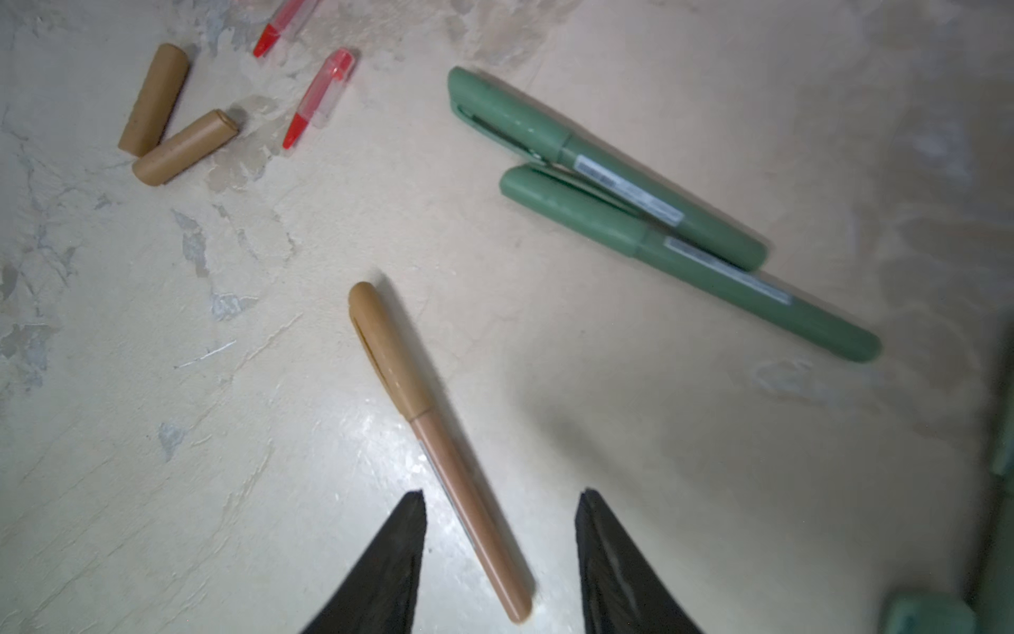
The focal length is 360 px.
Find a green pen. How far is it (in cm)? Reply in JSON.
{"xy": [512, 122], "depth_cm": 14.1}
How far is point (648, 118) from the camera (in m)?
0.142
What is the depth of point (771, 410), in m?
0.126
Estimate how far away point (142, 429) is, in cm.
18.6
